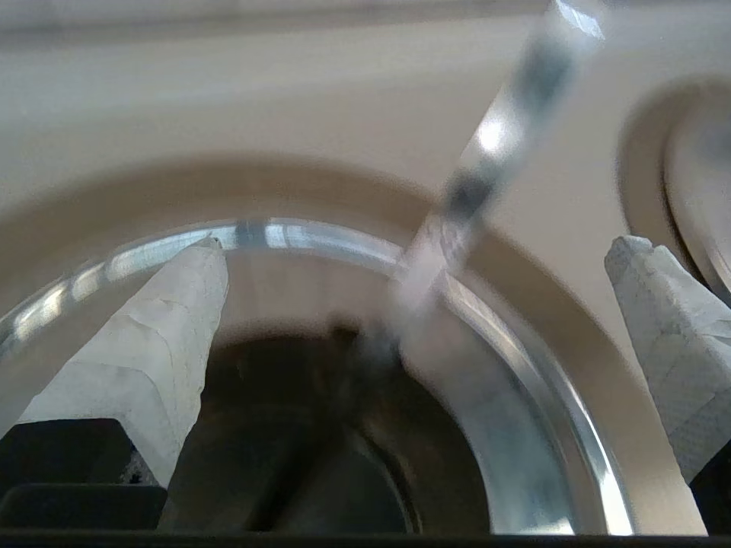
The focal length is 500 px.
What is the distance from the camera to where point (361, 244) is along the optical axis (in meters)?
0.21

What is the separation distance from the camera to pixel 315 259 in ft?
0.70

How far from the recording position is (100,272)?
0.19m

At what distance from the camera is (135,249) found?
0.645ft

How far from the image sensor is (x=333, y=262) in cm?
21.3

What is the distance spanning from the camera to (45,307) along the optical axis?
0.18 m

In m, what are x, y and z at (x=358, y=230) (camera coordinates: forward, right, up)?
(0.217, -0.003, 0.019)

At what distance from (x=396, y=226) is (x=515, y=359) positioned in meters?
0.08

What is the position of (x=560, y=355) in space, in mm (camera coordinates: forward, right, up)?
(206, 82, -34)

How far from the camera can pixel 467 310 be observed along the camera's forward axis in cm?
21.0

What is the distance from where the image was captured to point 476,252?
23.1cm

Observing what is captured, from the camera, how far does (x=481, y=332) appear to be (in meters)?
0.21

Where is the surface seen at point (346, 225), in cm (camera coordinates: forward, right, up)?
(21.8, -0.8, 2.1)
